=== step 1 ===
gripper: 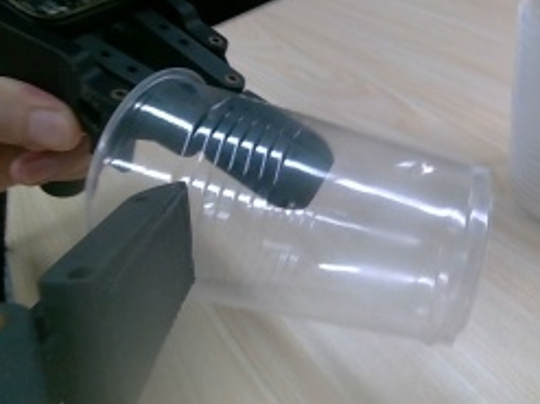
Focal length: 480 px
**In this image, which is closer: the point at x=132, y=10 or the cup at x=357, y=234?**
The cup at x=357, y=234 is nearer the lens.

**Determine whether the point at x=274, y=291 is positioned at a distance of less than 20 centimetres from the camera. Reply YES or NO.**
YES

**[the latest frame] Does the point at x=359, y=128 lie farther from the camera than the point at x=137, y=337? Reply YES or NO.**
YES

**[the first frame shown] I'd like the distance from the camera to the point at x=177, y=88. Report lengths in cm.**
13.6 centimetres from the camera.

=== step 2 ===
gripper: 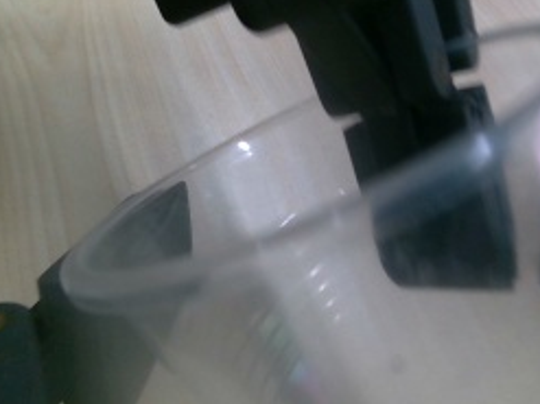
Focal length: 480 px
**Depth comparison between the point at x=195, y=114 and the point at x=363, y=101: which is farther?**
The point at x=195, y=114 is deeper.

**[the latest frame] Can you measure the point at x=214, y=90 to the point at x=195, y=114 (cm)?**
Estimated: 1.7 centimetres.

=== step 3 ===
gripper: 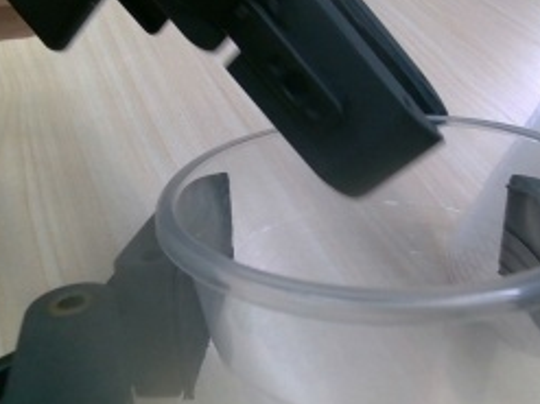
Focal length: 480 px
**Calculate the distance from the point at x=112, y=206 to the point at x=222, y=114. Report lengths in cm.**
Best guess: 8.4 centimetres.

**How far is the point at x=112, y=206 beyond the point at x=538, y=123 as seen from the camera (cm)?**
Just about 5.7 centimetres.

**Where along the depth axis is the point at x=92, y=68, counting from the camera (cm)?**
It's about 28.4 centimetres away.

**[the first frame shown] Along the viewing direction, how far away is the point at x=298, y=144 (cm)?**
The point at x=298, y=144 sits about 12.6 centimetres away.

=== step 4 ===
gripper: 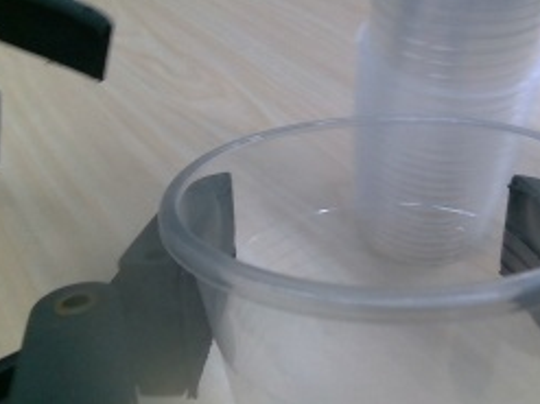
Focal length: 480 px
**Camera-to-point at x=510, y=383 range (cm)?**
Close to 6.9 centimetres.

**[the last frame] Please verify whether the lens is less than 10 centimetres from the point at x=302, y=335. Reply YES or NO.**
YES

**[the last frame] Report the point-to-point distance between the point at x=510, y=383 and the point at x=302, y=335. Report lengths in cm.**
About 3.3 centimetres, straight-line.

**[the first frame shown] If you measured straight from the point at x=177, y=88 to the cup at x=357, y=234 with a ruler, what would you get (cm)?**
approx 6.5 centimetres

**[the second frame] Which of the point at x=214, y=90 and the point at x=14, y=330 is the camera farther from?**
That would be the point at x=214, y=90.

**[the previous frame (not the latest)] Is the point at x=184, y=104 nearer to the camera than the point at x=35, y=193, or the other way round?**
The point at x=35, y=193 is closest.

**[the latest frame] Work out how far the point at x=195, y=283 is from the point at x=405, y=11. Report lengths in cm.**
roughly 11.2 centimetres

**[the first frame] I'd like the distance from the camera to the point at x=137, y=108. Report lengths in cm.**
Approximately 12.9 centimetres.

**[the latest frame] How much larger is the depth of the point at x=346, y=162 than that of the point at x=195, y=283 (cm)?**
About 8.2 centimetres further away.

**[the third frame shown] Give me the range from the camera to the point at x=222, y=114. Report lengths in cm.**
Maybe 27.2 centimetres.

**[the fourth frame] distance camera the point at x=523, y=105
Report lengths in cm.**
It's roughly 16.0 centimetres from the lens.

